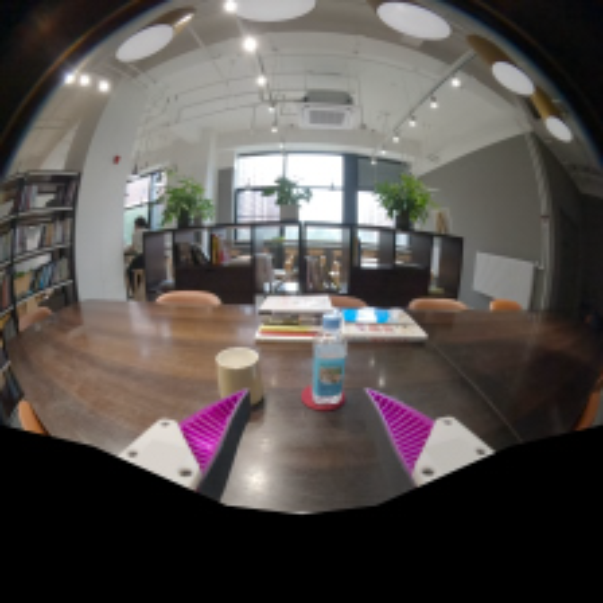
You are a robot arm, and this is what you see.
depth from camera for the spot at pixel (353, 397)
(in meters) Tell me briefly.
About 0.44 metres from the camera.
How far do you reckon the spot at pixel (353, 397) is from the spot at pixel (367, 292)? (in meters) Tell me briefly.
Somewhere around 1.49 metres.
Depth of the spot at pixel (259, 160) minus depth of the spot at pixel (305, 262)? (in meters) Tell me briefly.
By about 3.84 metres.
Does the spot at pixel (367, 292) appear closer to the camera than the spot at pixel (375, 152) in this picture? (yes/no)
Yes.
